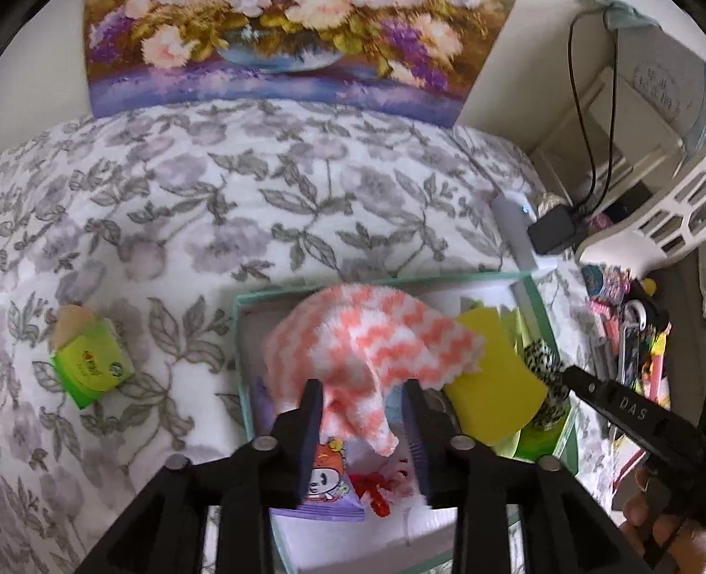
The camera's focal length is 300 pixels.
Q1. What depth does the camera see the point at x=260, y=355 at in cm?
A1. 20.7

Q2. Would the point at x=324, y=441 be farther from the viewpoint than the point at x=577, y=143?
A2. No.

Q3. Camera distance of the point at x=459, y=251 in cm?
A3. 30.4

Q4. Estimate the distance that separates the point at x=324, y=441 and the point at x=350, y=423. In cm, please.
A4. 3.1

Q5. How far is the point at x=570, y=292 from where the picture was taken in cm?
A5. 33.8

